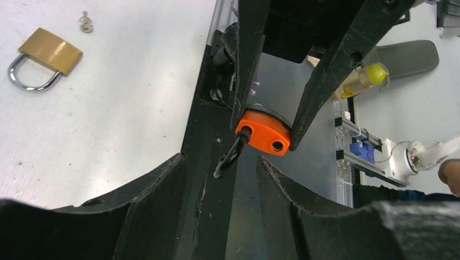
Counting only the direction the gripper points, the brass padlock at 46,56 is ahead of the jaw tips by 9.0in.
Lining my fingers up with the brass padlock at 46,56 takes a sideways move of 10.9in to the left.
